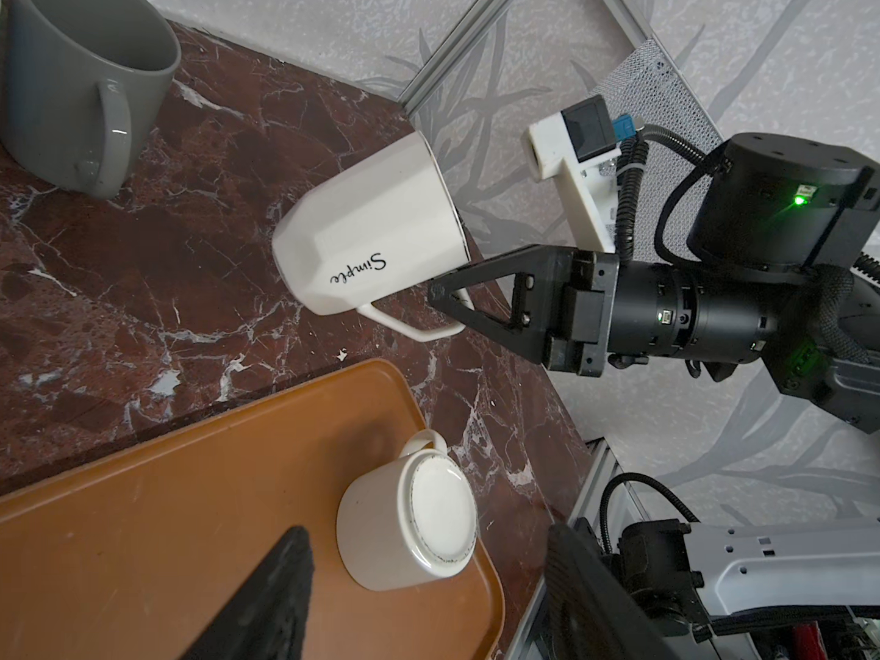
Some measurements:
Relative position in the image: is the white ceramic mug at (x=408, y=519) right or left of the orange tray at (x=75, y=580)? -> right
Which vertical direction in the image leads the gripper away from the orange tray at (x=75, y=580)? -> up
